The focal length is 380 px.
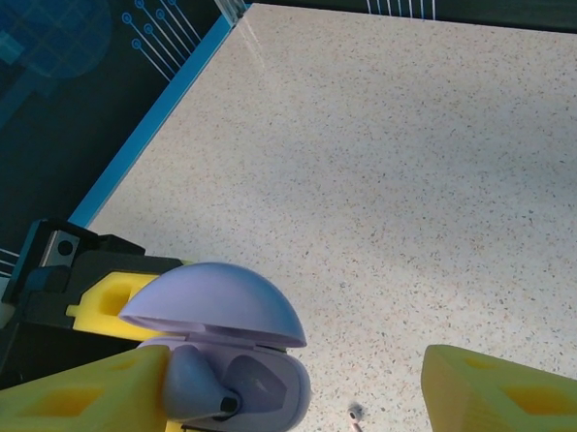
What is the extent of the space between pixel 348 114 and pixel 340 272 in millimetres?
239

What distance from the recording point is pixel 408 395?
373 mm

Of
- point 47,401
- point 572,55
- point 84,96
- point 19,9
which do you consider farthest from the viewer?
point 84,96

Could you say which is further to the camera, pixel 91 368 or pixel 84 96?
pixel 84 96

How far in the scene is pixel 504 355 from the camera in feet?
1.173

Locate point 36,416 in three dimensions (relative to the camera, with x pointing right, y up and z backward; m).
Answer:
(-0.043, -0.034, -0.064)

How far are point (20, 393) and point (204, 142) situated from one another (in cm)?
60.6

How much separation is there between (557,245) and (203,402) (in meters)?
0.417

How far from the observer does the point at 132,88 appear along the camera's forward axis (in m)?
0.720

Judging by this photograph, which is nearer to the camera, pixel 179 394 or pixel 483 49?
pixel 179 394

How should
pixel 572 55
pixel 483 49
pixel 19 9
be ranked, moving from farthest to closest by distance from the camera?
pixel 19 9, pixel 483 49, pixel 572 55

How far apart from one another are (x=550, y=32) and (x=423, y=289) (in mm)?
381

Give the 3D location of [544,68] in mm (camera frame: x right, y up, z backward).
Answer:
(321, 186, -472)

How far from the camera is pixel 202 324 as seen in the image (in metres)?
0.097

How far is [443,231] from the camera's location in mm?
431

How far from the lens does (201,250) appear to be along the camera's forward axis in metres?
0.549

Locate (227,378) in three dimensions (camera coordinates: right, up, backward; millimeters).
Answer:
(-15, -40, -93)

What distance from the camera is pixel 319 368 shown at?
416 millimetres

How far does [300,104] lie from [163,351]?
1.826 feet

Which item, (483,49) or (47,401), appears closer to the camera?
(47,401)

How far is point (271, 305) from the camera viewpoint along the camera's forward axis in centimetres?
8.8

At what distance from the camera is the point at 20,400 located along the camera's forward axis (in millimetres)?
65

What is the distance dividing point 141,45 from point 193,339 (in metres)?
0.741
